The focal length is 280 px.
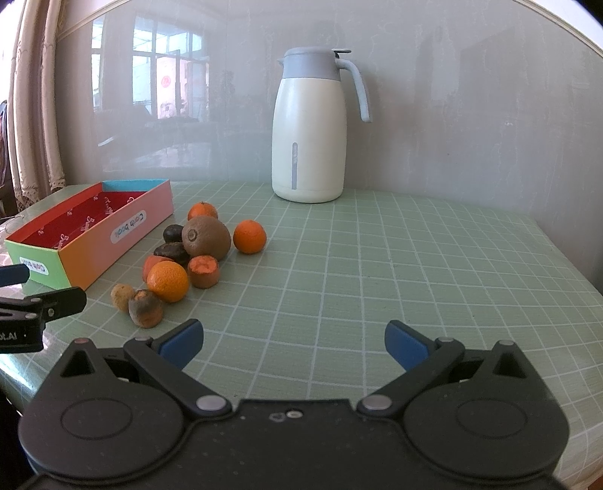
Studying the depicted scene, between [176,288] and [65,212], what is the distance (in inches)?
12.22

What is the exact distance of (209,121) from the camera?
1.798 ft

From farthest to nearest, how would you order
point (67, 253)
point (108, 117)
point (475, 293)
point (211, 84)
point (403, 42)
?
point (108, 117), point (211, 84), point (403, 42), point (475, 293), point (67, 253)

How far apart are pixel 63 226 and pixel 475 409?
51.6 centimetres

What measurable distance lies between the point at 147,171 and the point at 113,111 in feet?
0.688

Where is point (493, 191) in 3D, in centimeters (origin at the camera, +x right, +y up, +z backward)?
(43.0, 14.2, -49.6)

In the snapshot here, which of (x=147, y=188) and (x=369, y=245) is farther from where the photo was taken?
(x=147, y=188)

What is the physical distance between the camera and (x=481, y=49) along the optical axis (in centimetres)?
35.8

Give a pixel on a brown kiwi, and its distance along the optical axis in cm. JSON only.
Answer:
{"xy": [205, 237], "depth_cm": 26.9}

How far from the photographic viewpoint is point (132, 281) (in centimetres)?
26.7

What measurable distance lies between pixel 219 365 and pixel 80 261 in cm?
19.4

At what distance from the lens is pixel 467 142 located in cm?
46.5

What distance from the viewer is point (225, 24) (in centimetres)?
43.2

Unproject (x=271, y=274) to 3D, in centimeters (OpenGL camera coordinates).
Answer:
(-2.6, -1.8, -29.0)

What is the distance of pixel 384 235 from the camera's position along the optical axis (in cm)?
37.1

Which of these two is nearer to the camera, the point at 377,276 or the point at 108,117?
the point at 377,276

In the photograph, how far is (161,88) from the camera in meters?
0.522

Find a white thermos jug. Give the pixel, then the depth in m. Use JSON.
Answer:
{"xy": [310, 127], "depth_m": 0.406}

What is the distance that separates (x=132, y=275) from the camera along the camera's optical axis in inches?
10.90
